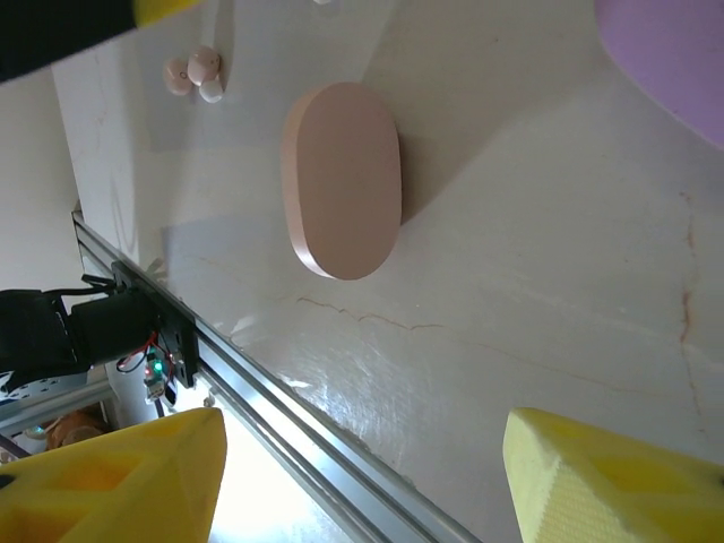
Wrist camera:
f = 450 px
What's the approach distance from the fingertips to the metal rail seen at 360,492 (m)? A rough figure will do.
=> Ignoring sideways offset, the metal rail seen at 360,492 is ahead of the fingertips along the gripper's axis by 0.09m.
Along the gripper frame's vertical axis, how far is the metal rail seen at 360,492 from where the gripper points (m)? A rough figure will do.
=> The gripper's vertical error to the metal rail seen at 360,492, expressed in its own frame, is 0.14m down.
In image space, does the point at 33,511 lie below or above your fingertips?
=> The point at 33,511 appears below the fingertips in the shot.
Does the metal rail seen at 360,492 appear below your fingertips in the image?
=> Yes.
